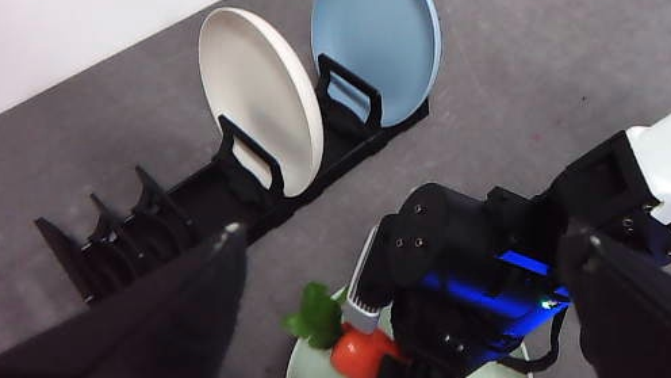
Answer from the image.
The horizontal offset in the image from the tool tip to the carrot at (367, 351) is 2.7 centimetres to the left.
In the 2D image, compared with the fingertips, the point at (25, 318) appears lower.
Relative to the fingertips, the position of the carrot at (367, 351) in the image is lower.
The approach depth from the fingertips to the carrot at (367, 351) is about 24.1 centimetres.
